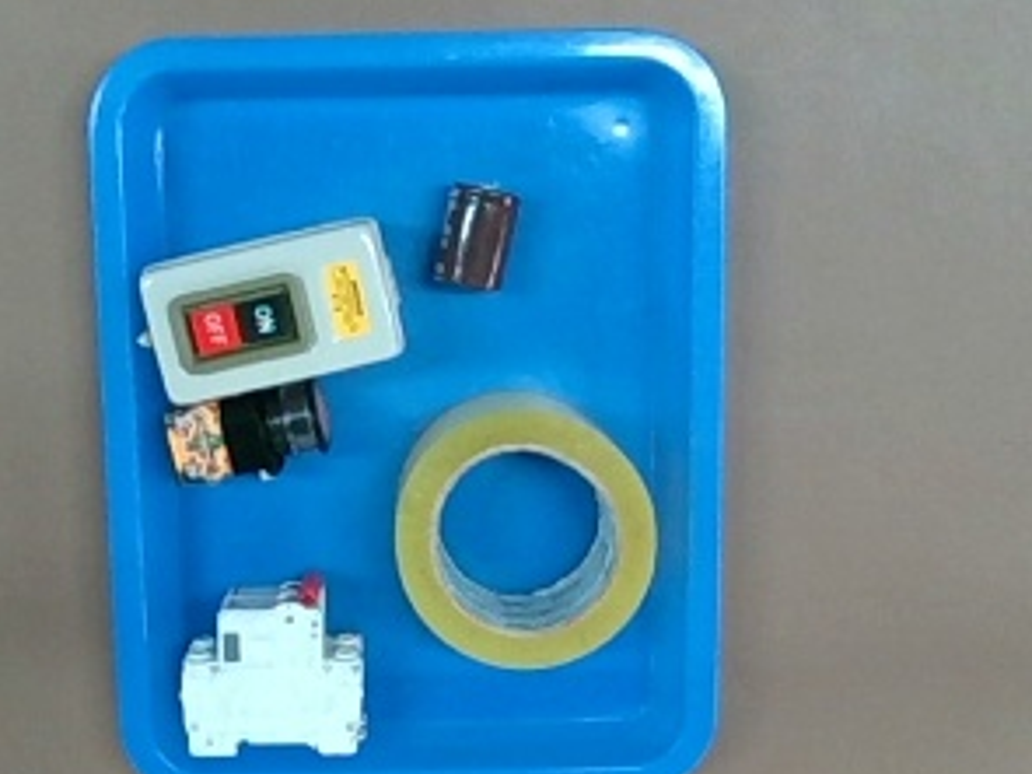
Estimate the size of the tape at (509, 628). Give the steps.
Actual span ≈ 11.7 cm
Edges: (526, 394), (526, 667)
Span in pixels = 667 − 394 = 273 px
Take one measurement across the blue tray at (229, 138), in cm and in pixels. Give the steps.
Actual span ≈ 26.0 cm
Edges: (107, 422), (719, 411)
Span in pixels = √((719 − 107)² + (422 − 411)²) = 612 px
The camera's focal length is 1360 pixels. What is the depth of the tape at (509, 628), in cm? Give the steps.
Distance = focal length × actual span ÷ span in pixels = 1360 × 11.7 ÷ 273 = 58.3 cm
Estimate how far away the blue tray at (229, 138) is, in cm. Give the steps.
Distance = focal length × actual span ÷ span in pixels = 1360 × 26.0 ÷ 612 = 57.8 cm
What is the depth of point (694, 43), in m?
0.581
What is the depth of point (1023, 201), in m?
0.592
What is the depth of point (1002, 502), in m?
0.614
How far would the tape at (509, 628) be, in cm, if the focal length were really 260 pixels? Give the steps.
Distance = focal length × actual span ÷ span in pixels = 260 × 11.7 ÷ 273 = 11.1 cm
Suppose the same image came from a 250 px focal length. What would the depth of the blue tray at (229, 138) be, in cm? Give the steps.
Distance = focal length × actual span ÷ span in pixels = 250 × 26.0 ÷ 612 = 10.6 cm
